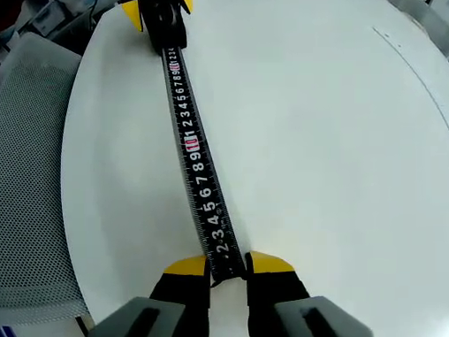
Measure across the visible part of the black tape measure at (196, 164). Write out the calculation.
Real size ≈ 2.3 cm
Edge pixels: (182, 168), (212, 160)
Size in pixels = sqrt((212 - 182)^2 + (168 - 160)^2) = 31 px
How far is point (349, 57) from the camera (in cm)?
18.6
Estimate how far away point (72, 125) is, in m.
0.175
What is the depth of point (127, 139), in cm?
16.0
